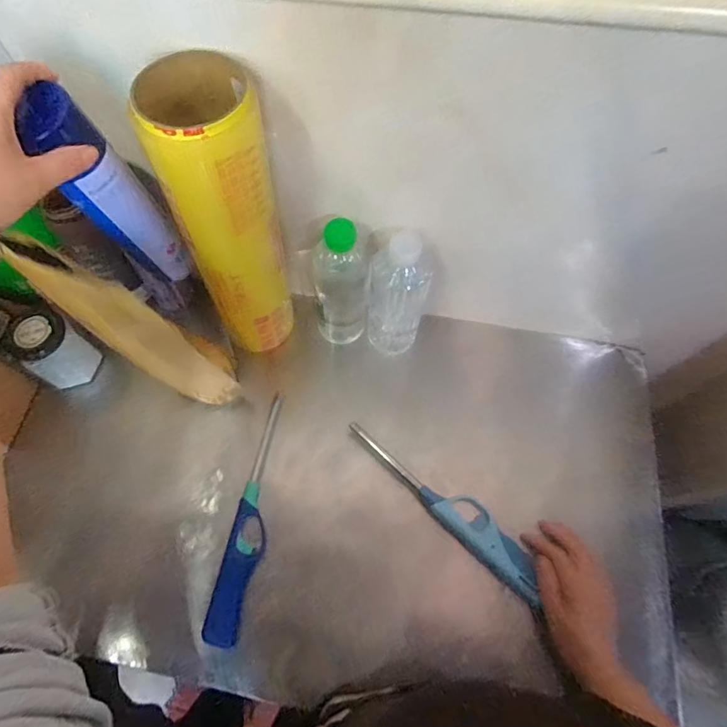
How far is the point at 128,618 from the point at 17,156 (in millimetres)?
466

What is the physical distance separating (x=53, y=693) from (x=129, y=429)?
0.42 meters

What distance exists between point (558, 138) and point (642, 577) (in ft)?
1.49

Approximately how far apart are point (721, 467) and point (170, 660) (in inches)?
32.64

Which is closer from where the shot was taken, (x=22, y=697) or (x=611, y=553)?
(x=22, y=697)

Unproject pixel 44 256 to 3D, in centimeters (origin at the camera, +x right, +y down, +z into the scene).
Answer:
(-24.6, -8.3, 35.7)

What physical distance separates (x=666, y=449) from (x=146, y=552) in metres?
0.81

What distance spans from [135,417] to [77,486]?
0.326 feet

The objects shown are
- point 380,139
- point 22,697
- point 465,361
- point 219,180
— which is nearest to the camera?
point 22,697

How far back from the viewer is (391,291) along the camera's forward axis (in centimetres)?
52.6

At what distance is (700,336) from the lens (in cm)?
67.1

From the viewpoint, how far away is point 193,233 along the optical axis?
417mm

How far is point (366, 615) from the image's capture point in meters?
0.55

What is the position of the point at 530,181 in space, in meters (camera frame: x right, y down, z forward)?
(0.150, -0.167, 0.444)

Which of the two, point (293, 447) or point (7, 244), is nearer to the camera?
point (7, 244)

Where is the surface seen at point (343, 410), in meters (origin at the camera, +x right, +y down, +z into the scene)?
(-0.029, 0.056, 0.637)

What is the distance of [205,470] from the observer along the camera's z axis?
586mm

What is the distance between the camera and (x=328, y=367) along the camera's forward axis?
0.66 meters

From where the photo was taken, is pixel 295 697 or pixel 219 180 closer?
pixel 219 180

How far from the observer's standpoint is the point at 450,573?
56.6 cm

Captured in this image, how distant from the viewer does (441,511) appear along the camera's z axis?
1.832ft

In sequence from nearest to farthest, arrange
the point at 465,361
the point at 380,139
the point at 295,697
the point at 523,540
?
the point at 380,139 → the point at 295,697 → the point at 523,540 → the point at 465,361

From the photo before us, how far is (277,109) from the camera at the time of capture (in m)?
0.38
